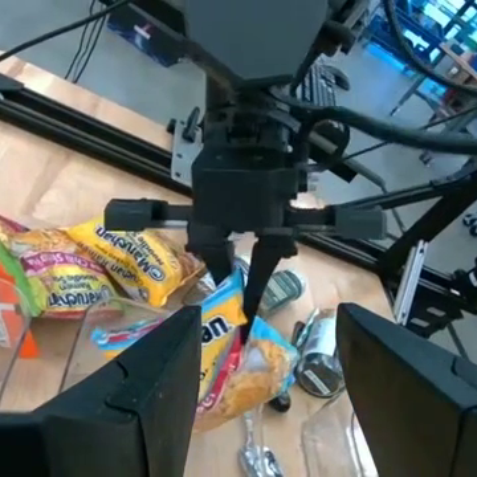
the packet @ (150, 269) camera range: 18 in
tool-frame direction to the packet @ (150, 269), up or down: down
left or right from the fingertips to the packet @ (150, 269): left
